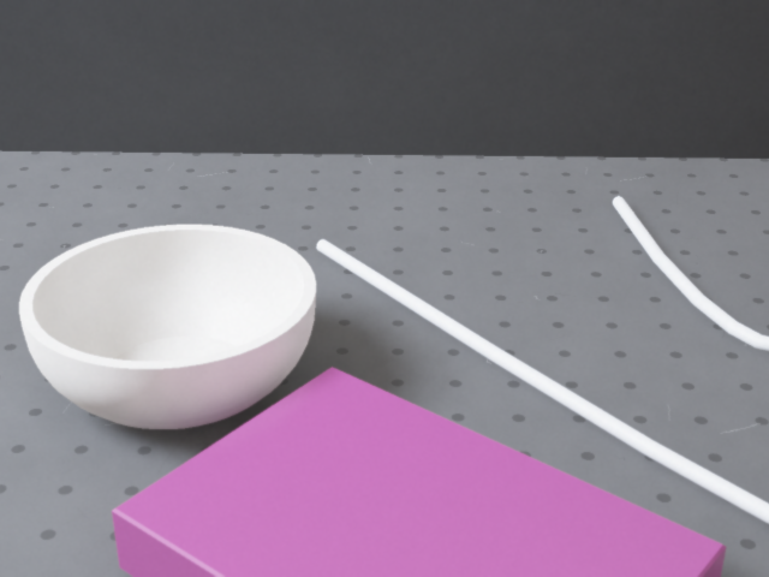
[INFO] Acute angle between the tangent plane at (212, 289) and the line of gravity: 32 deg
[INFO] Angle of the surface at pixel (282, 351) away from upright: 5 deg
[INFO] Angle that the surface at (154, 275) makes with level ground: 69 deg
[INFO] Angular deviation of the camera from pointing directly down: 61 deg
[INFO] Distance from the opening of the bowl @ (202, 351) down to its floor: 4 centimetres
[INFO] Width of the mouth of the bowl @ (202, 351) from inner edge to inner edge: 9 centimetres
